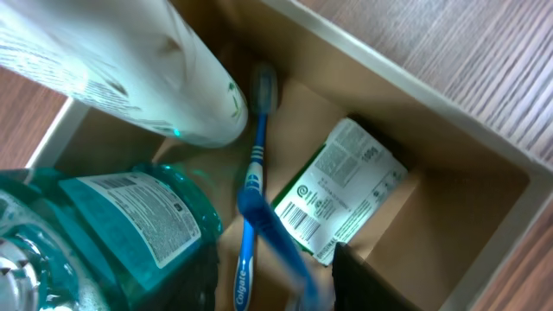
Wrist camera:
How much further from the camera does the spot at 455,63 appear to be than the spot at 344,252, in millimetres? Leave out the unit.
125
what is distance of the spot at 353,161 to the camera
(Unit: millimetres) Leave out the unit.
183
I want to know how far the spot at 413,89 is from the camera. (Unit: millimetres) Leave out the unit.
116
